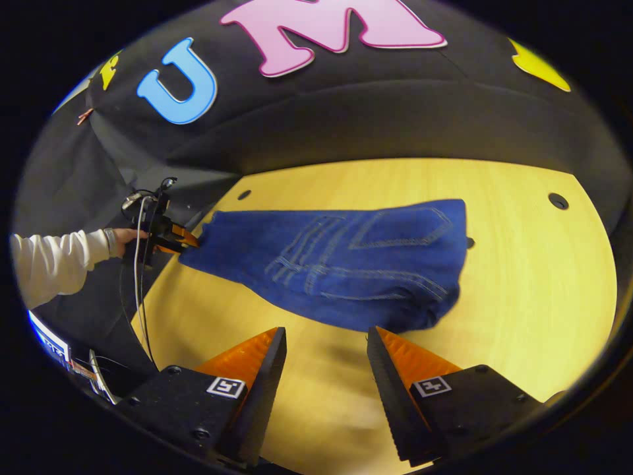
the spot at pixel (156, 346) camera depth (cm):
36.3
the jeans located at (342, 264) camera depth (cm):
28.6
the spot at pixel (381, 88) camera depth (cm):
29.5
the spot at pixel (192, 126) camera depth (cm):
47.7
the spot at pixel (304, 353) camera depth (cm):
24.4
